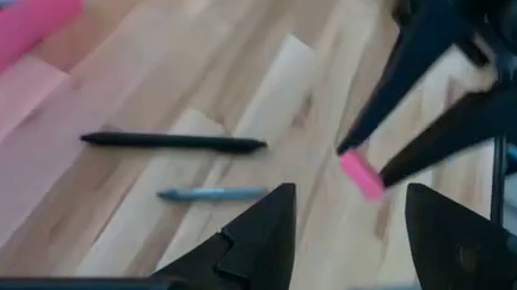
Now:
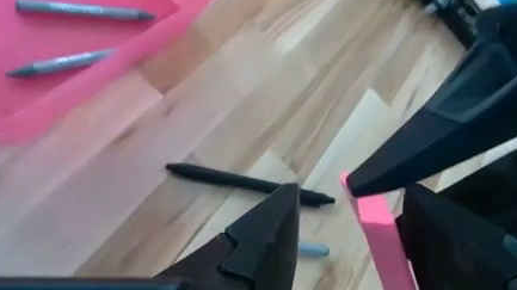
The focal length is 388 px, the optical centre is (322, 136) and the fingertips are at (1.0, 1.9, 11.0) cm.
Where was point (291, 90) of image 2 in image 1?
[206, 48]
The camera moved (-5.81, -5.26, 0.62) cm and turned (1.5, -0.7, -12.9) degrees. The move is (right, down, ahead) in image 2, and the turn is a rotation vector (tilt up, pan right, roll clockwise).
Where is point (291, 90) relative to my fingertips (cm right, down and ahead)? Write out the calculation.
In image 1: (206, 48)
Lens distortion: small
Without the rotation = (206, 48) rotated by (-1.5, 0.7, 12.9) degrees = (233, 36)
Shift in x = 233 - 291 = -58 px
Pixels from centre = 233 - 322 = -89 px
Depth = (focal length * move right - pixels from centre * move ahead) / shift = (388 * (-5.81) - (-89) * 0.62) / (-58) = (-2254.28 - (-55.18)) / (-58) = -2199.1 / (-58) = 37.9 cm
Right of the camera = (x - centre x) * depth / focal length = (291 - 322) * 37.9 / 388 = -3.0 cm
Down from the camera = (y - centre y) * depth / focal length = (90 - 136) * 37.9 / 388 = -4.5 cm
From the fingertips = (right, down, depth) - fingertips = (-3.0, -4.5, 37.9) - (1.0, 1.9, 11.0) = (-4.0, -6.4, 26.9) cm
Would closing now pinch that exact spot? no
